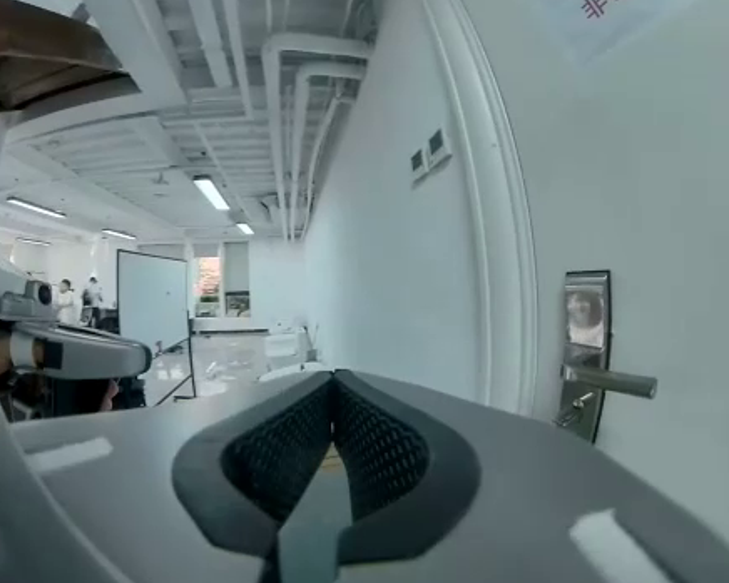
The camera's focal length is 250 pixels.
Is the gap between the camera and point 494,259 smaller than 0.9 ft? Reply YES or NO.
NO

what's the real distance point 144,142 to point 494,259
about 8.7 ft

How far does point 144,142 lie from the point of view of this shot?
about 4.8 ft

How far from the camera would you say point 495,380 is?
about 1.6 ft

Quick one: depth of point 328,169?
about 7.0 ft

